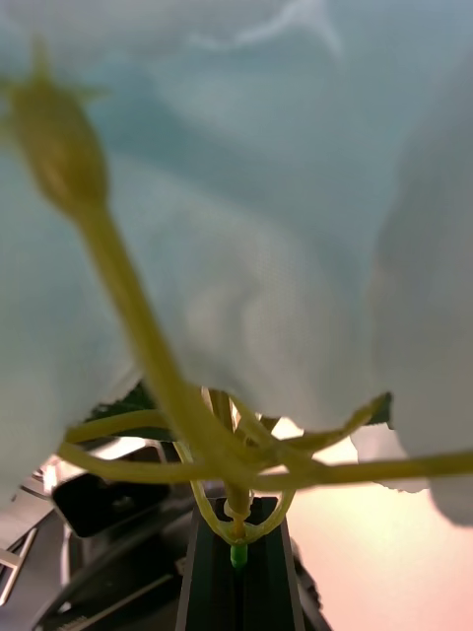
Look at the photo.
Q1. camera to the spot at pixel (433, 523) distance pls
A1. Roughly 36.5 centimetres from the viewpoint.

